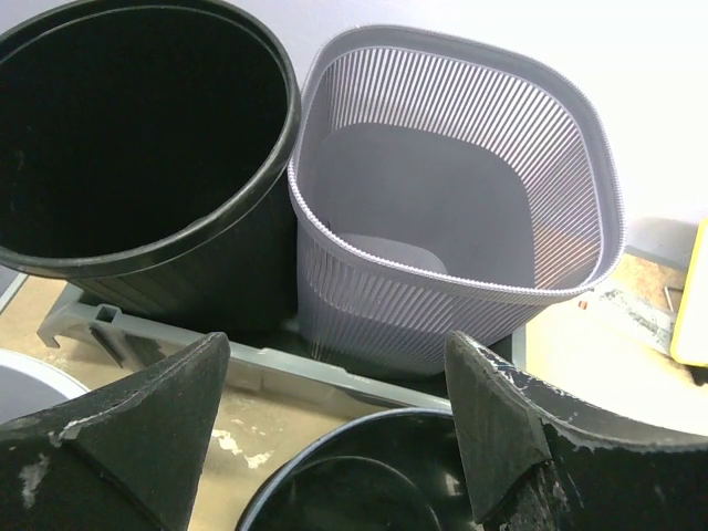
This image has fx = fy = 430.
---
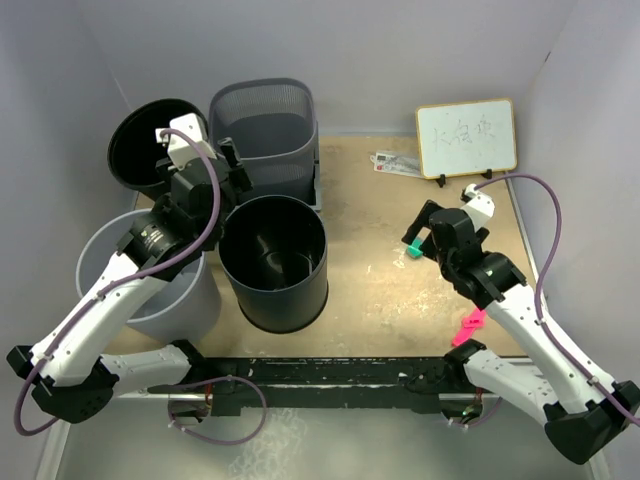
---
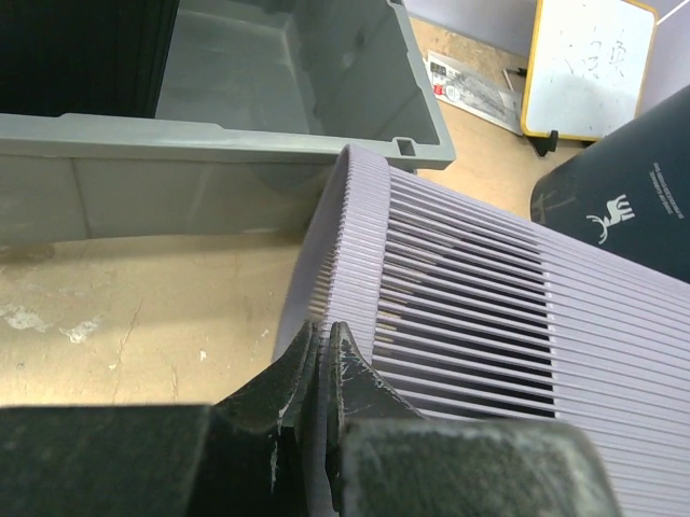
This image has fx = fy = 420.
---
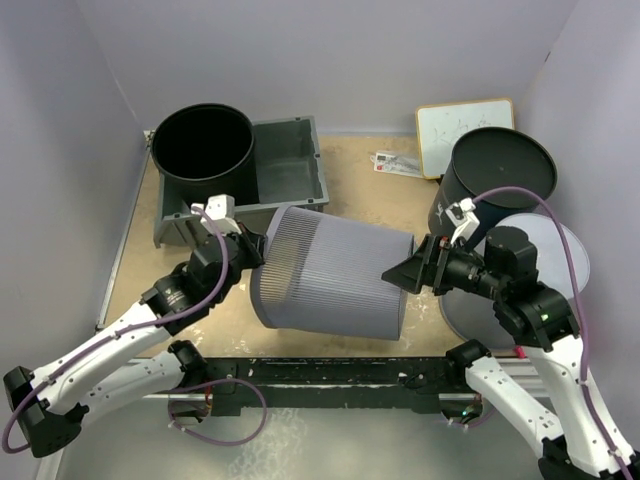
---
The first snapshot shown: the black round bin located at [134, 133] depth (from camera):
0.400 meters.
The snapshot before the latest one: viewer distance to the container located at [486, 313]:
0.184 meters.
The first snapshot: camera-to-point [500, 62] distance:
0.400 meters.
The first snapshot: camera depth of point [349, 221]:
0.598 meters.
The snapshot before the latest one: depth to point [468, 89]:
0.589 meters.
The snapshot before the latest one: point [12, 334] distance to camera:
0.282 meters.
